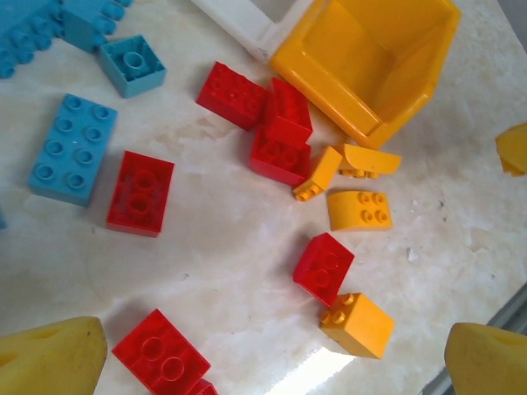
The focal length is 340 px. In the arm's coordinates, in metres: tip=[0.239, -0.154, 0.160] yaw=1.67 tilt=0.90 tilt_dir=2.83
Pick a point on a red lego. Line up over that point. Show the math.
Red lego: at (155, 352)
Where the gripper would land: (179, 336)
Offset right in the picture ≈ -0.012 m
Offset up in the picture ≈ -0.009 m
Picture right, in the arm's axes = (cos(yaw), sin(yaw)) = (cos(1.67), sin(1.67)) = (-0.099, 0.995)
Picture up, in the arm's axes = (-sin(yaw), cos(yaw)) = (-0.995, -0.099)
Move = offset right × picture right + offset up × picture up = -0.012 × (-0.099, 0.995) + (-0.009) × (-0.995, -0.099) = (0.010, -0.011) m
Goal = tip + move = (0.239, -0.154) + (0.010, -0.011) = (0.249, -0.165) m
Distance to move = √(0.010² + (-0.011)²) = 0.015 m
Lined up before moving (within 0.02 m)? 0.015 < 0.02, so yes
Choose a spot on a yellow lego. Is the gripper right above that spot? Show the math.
Yellow lego: at (355, 323)
Where the gripper would land: (179, 336)
Offset right in the picture ≈ 0.122 m
Offset up in the picture ≈ 0.010 m
Picture right, in the arm's axes = (cos(yaw), sin(yaw)) = (cos(1.67), sin(1.67)) = (-0.099, 0.995)
Picture up, in the arm's axes = (-sin(yaw), cos(yaw)) = (-0.995, -0.099)
Move = offset right × picture right + offset up × picture up = 0.122 × (-0.099, 0.995) + 0.010 × (-0.995, -0.099) = (-0.022, 0.120) m
Goal = tip + move = (0.239, -0.154) + (-0.022, 0.120) = (0.217, -0.034) m
Distance to move = √((-0.022)² + 0.120²) = 0.122 m
Lined up (within 0.02 m)? 0.122 ≥ 0.02, so no
